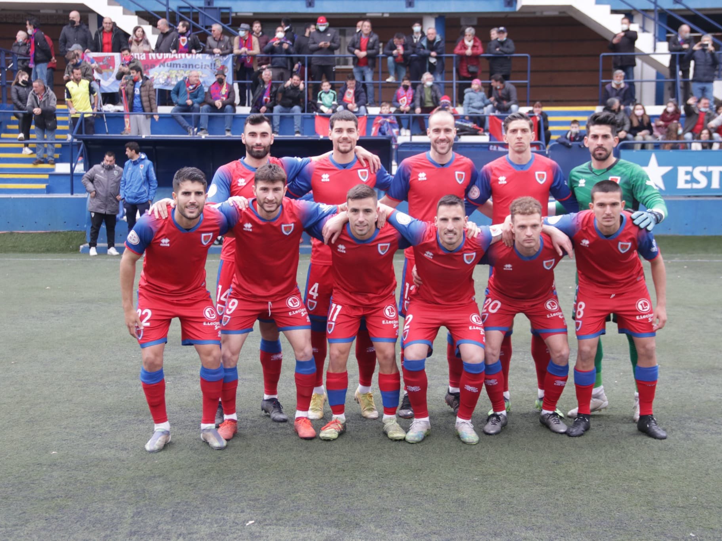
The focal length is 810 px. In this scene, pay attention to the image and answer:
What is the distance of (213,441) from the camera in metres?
5.45

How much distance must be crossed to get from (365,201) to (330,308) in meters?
0.92

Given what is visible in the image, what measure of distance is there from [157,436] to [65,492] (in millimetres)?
837

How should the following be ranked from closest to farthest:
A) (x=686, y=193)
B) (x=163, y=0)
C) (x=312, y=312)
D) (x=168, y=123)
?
(x=312, y=312)
(x=686, y=193)
(x=168, y=123)
(x=163, y=0)

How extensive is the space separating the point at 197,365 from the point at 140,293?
2035 millimetres

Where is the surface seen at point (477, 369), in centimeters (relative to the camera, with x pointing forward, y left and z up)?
(566, -81, -69)

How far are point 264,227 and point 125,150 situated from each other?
497 inches

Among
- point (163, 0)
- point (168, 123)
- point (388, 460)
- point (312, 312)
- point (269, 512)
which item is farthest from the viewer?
point (163, 0)

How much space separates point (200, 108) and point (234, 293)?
13383 millimetres

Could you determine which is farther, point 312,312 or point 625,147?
point 625,147

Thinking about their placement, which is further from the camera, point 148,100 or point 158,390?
point 148,100

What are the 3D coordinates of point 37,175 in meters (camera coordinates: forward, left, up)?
(18.94, 7.51, 2.21)

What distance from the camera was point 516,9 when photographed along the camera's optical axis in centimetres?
2295

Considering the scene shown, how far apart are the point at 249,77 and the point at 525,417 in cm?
1593

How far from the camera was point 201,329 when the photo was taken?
18.3 ft

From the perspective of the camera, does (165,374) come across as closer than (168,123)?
Yes

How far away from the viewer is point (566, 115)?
874 inches

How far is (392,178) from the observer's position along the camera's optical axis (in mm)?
6735

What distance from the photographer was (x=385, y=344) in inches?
227

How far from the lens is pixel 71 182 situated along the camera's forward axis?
1660cm

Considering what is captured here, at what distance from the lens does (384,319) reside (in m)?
5.83

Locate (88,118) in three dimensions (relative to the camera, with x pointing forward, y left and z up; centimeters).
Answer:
(1838, 613, 343)

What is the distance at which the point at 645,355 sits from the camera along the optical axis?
5761 mm
